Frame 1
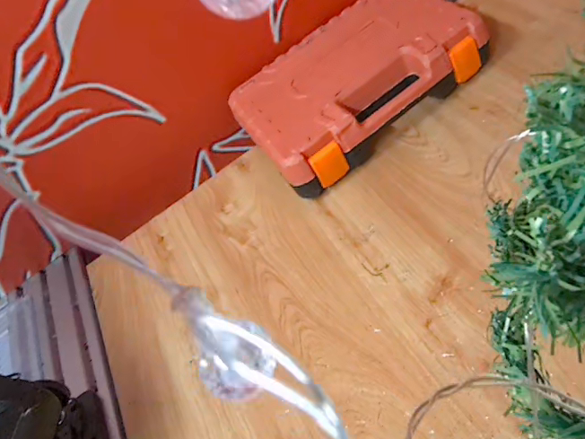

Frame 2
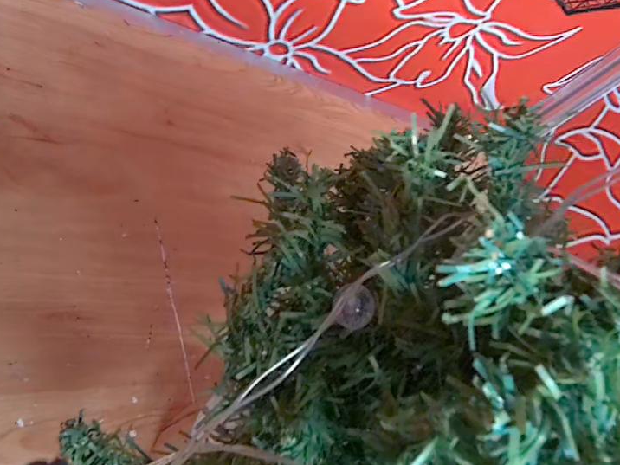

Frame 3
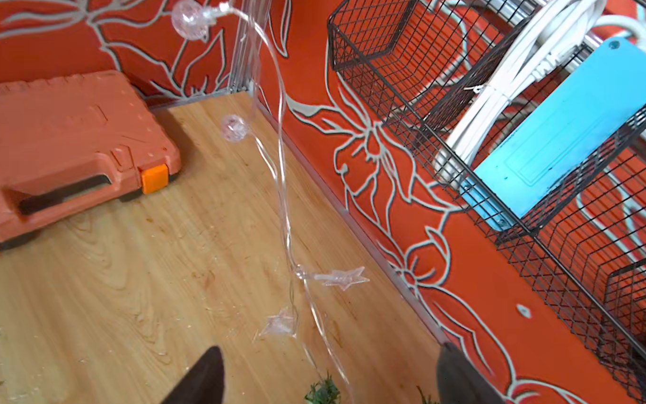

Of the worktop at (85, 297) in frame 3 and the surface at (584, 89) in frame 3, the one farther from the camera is the worktop at (85, 297) in frame 3.
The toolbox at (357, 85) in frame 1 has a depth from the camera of 25.2 inches.
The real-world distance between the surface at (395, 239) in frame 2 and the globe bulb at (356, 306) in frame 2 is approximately 1.1 inches.
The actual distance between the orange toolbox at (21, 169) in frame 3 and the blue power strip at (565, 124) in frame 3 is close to 21.6 inches.
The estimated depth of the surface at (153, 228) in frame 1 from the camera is 29.0 inches.
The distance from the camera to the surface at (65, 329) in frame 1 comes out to 27.5 inches.
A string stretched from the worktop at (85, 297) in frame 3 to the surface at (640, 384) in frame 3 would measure 21.3 inches.
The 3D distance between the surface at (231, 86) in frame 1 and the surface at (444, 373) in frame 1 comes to 17.2 inches.
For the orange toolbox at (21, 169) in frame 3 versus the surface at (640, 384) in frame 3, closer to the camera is the surface at (640, 384) in frame 3.
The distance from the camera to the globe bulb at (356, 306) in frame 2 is 8.1 inches.
